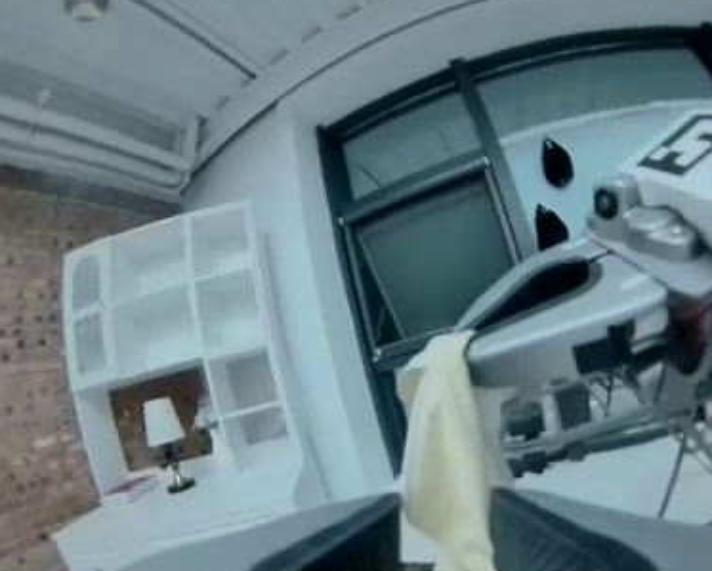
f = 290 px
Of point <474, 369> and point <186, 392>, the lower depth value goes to point <474, 369>.
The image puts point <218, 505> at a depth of 29.2 inches.
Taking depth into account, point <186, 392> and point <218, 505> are 28.3 inches apart.
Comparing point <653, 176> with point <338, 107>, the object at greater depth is point <338, 107>.
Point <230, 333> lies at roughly 52.3 inches from the camera.
